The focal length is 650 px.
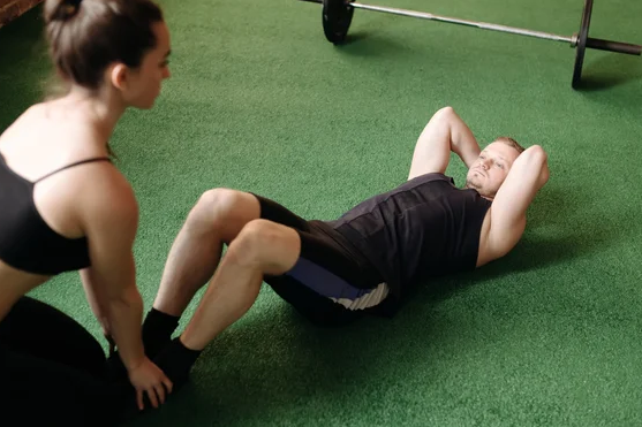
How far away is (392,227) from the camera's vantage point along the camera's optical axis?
1.62m

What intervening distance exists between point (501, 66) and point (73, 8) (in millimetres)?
2309

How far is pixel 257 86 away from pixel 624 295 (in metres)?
1.63

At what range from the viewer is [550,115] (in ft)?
8.42

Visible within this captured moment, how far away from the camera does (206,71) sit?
110 inches

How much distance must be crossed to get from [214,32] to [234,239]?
2050 mm

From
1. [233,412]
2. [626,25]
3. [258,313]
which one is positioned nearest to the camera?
[233,412]

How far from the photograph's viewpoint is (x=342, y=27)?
3.03m

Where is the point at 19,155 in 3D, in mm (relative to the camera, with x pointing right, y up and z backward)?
(-466, 89, -1008)

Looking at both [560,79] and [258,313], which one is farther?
[560,79]

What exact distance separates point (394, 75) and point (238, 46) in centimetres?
75

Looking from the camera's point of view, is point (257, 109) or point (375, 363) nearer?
point (375, 363)

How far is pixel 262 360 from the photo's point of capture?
1501 mm

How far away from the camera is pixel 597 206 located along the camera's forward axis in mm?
2067

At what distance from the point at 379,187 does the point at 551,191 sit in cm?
56

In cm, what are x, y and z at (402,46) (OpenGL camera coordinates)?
(39, 79, -310)

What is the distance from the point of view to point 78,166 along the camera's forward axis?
974 mm

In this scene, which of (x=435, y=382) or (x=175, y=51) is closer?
(x=435, y=382)

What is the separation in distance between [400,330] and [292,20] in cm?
215

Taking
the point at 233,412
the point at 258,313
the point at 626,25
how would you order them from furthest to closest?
the point at 626,25 > the point at 258,313 > the point at 233,412

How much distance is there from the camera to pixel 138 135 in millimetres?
2343

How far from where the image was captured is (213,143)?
2.32 metres

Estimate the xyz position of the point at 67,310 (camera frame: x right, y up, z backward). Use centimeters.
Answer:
(-63, -24, -162)
